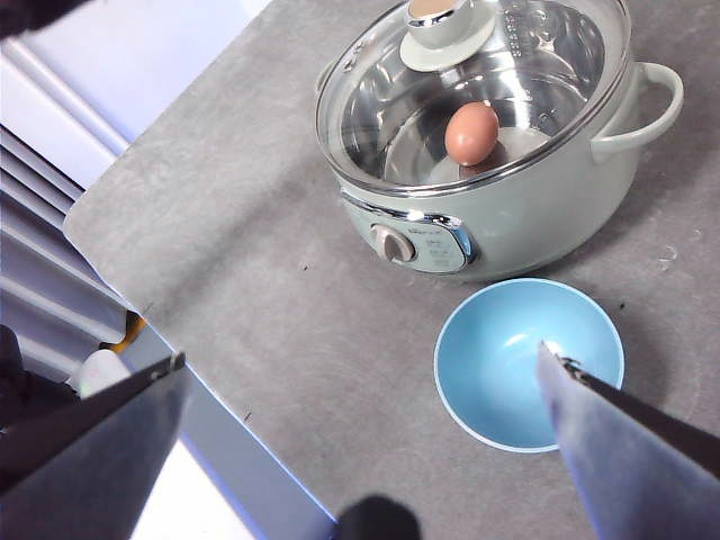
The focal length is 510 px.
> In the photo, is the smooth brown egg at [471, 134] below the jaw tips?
no
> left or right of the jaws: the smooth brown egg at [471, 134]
right
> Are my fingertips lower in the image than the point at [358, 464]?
no
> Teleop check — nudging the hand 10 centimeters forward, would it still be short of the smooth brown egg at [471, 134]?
yes
